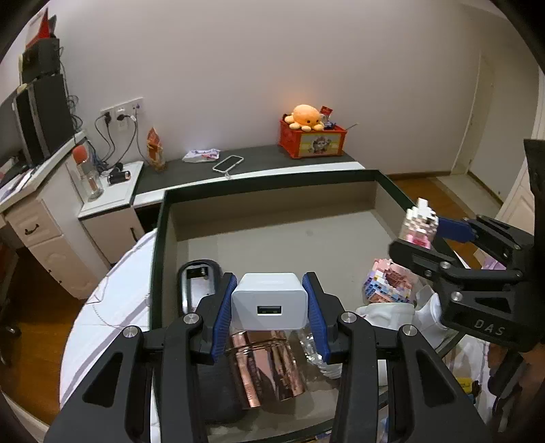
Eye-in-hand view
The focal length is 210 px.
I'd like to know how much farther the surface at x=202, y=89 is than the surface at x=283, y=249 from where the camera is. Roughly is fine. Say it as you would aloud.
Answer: Six hundred twenty-two millimetres
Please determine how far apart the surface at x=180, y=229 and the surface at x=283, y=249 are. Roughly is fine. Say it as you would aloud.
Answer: One hundred nineteen millimetres
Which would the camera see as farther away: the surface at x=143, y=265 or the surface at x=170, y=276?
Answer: The surface at x=143, y=265
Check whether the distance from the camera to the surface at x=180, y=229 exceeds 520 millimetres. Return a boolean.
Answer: False
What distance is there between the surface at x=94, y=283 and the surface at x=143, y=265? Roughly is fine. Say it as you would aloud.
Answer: Nine hundred thirty-one millimetres
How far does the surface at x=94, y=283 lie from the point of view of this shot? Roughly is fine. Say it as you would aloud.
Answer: Seven hundred forty-seven millimetres
